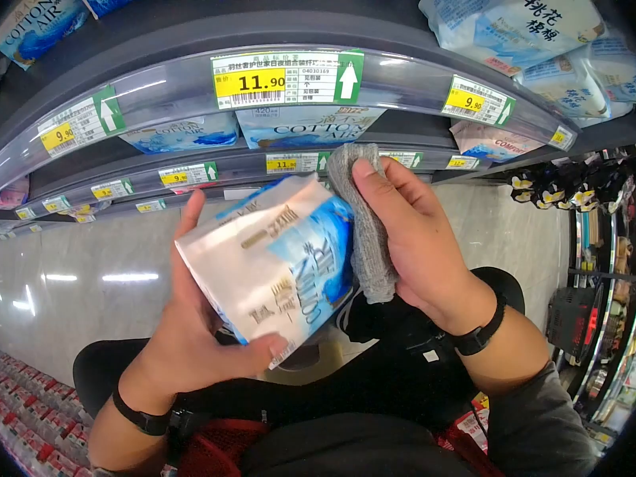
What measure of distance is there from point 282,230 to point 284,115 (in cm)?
12.3

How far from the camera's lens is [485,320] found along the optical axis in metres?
0.18

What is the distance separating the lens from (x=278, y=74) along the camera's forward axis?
12.2 centimetres

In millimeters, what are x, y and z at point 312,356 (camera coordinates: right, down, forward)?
(-15, 361, 682)

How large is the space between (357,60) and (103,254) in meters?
0.92

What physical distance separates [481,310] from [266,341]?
0.18 meters

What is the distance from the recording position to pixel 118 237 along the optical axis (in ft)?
2.07

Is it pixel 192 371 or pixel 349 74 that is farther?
pixel 192 371

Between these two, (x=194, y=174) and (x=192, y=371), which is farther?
(x=194, y=174)

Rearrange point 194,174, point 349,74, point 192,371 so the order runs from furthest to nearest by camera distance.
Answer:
point 194,174, point 192,371, point 349,74

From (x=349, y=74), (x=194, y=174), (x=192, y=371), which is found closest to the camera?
(x=349, y=74)

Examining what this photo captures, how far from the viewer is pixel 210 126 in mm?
238

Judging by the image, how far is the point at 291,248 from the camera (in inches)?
6.21

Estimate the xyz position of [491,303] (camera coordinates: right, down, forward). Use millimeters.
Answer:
(160, 61, 177)

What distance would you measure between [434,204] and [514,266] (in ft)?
3.94

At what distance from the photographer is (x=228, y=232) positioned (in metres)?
0.16

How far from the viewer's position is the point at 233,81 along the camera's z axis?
0.12 m

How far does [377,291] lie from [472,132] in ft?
1.11

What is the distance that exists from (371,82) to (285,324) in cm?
18.8

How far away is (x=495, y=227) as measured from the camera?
2.936 ft

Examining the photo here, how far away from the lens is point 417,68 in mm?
130

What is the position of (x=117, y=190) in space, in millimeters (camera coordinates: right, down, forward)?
(-332, -77, 296)

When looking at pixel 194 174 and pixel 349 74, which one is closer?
pixel 349 74
